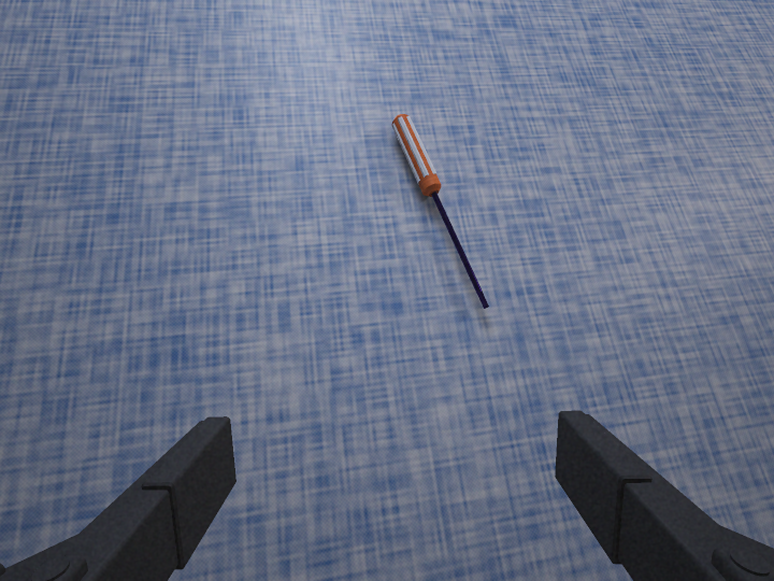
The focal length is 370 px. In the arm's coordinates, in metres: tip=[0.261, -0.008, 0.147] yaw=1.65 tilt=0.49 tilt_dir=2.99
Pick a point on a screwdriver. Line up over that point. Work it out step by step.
Screwdriver: pixel (429, 184)
Where the gripper would land: (373, 431)
Offset right in the picture ≈ 0.035 m
Offset up in the picture ≈ 0.145 m
Picture right, in the arm's axes = (cos(yaw), sin(yaw)) = (cos(1.65), sin(1.65)) = (-0.079, 0.997)
Picture up, in the arm's axes = (-sin(yaw), cos(yaw)) = (-0.997, -0.079)
Move = offset right × picture right + offset up × picture up = 0.035 × (-0.079, 0.997) + 0.145 × (-0.997, -0.079) = (-0.147, 0.023) m
New position = tip + move = (0.261, -0.008) + (-0.147, 0.023) = (0.114, 0.015) m
Length of the move = √((-0.147)² + 0.023²) = 0.149 m
Lined up to begin with (within 0.02 m)? 0.149 ≥ 0.02, so no
